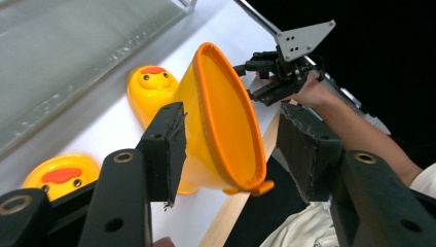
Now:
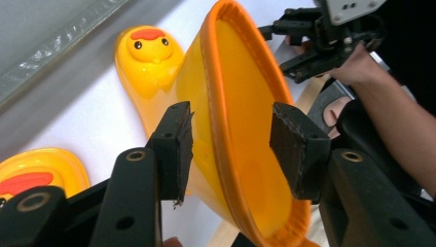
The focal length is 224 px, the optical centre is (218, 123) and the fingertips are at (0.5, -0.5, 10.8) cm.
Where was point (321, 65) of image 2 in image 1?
[283, 91]
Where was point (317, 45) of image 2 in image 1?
[279, 77]
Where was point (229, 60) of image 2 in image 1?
[212, 80]
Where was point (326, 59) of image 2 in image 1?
[286, 86]
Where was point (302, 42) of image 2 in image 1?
[269, 77]
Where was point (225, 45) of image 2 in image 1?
[209, 71]
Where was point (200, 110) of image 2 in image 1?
[194, 116]
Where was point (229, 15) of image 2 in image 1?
[210, 52]
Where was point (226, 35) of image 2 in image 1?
[209, 64]
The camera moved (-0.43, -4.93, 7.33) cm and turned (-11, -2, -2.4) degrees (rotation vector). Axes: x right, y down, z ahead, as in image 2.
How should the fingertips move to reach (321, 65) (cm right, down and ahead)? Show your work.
Same point in image 1: (283, 91)
Lens distortion: small
With the camera's turn undone = (283, 91) rotated by (11, 2, 2.4) degrees = (297, 48)
Parallax in x = 297 - 321 = -24 px
Pixels from centre = 297 - 218 = 79 px
Depth = (focal length * move right - pixels from centre * move ahead) / parallax = (224 * (-0.43) - 79 * 7.33) / (-24) = (-96.32 - 579.07) / (-24) = -675.39 / (-24) = 28.1 cm
Right of the camera = (x - centre x) * depth / focal length = (321 - 218) * 28.1 / 224 = 12.9 cm
Down from the camera = (y - centre y) * depth / focal length = (65 - 123) * 28.1 / 224 = -7.3 cm
Offset = (right, down, depth) - fingertips = (12.9, -7.3, 28.1) - (0.5, -0.5, 10.8) = (12.4, -6.8, 17.3) cm
Between the fingers? no
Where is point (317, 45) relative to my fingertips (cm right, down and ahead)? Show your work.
Same point in image 1: (279, 77)
Lens distortion: small
With the camera's turn undone = (279, 77) rotated by (11, 2, 2.4) degrees = (294, 32)
Parallax in x = 294 - 317 = -23 px
Pixels from centre = 294 - 218 = 76 px
Depth = (focal length * move right - pixels from centre * move ahead) / parallax = (224 * (-0.43) - 76 * 7.33) / (-23) = (-96.32 - 557.08) / (-23) = -653.4 / (-23) = 28.4 cm
Right of the camera ≈ 12.7 cm
Down from the camera ≈ -10.0 cm
Offset = (right, down, depth) - fingertips = (12.7, -10.0, 28.4) - (0.5, -0.5, 10.8) = (12.2, -9.5, 17.6) cm
Between the fingers? no
